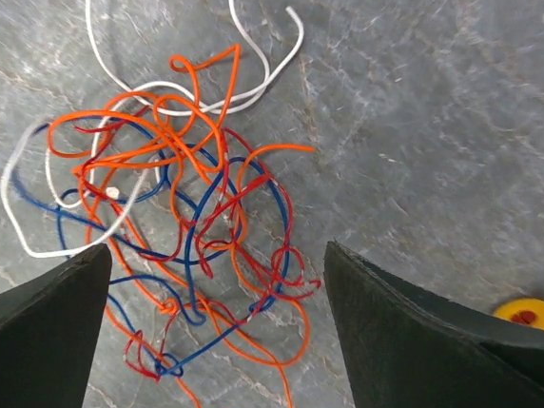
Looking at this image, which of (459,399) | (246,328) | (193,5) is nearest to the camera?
(459,399)

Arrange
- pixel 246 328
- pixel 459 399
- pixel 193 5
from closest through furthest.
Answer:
pixel 459 399
pixel 193 5
pixel 246 328

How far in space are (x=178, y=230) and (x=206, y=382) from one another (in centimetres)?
9.0

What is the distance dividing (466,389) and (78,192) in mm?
174

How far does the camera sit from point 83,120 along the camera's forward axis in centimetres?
17.7

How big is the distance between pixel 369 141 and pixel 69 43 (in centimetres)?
13.7

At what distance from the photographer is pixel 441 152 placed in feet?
0.622

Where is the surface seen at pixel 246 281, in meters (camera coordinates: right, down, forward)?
(-0.013, 0.038, 0.204)

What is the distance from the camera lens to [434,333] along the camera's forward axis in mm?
79

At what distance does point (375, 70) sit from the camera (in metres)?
0.178

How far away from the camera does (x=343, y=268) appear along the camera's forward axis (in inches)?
5.21

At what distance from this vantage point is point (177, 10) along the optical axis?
6.56 inches

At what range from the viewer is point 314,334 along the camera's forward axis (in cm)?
21.4

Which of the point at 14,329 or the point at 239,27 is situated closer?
the point at 14,329

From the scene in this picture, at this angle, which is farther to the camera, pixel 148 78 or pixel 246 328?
pixel 246 328

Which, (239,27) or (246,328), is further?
(246,328)

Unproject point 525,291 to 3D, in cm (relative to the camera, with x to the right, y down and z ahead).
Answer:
(12.0, 4.2, 21.1)

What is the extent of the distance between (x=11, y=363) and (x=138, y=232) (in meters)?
0.122

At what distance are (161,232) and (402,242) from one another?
0.115m

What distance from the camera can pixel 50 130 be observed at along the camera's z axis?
0.178 m

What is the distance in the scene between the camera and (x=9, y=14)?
163 millimetres

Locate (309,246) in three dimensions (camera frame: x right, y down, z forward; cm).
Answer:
(1.7, 2.0, 20.0)

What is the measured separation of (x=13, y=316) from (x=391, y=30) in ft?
0.550
